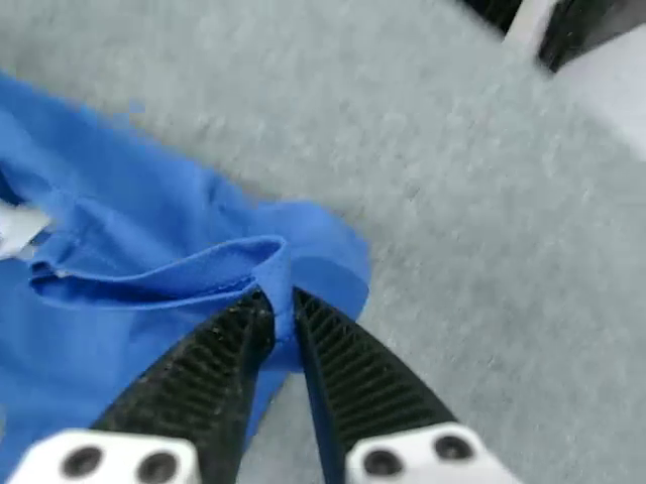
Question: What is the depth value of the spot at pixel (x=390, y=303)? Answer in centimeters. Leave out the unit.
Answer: 32

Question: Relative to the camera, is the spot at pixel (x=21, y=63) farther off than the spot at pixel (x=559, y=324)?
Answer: no

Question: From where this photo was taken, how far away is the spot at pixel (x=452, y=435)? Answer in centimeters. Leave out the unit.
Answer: 8

